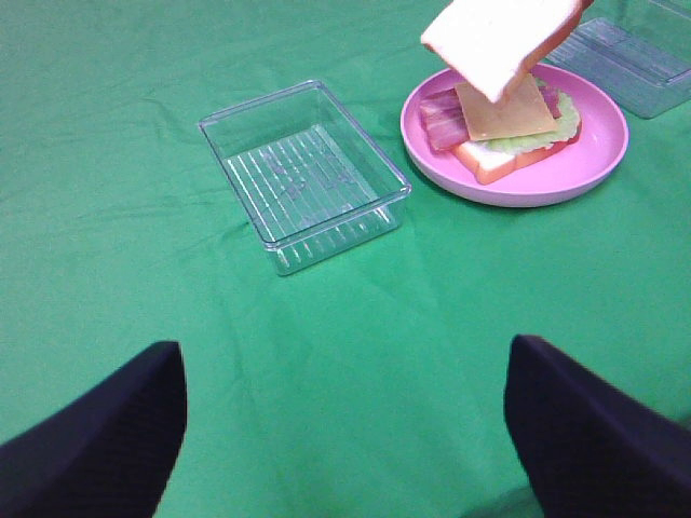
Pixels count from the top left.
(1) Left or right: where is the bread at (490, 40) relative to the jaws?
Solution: right
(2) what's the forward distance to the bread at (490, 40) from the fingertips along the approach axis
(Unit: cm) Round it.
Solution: 34
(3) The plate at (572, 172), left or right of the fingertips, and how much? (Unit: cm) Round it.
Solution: 22 to the right
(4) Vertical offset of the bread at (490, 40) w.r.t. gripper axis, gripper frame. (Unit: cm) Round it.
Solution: 7 up
